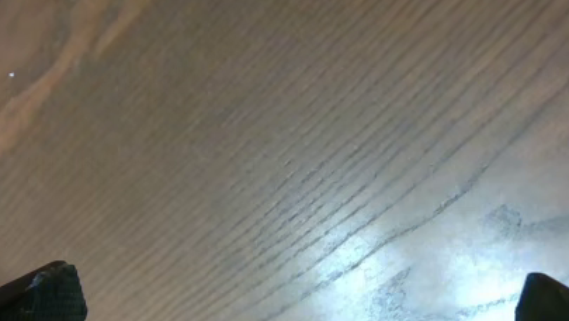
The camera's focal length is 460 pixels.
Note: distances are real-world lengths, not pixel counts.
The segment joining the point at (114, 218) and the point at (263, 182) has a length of 8.5 cm.
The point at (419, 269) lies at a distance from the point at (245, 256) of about 9.0 cm.
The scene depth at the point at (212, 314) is 25.8 cm.
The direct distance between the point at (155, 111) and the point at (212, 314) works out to 11.7 cm.
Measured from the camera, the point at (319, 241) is 23.5 cm away.
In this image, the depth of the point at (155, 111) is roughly 22.5 cm.
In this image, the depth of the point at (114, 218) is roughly 24.8 cm.
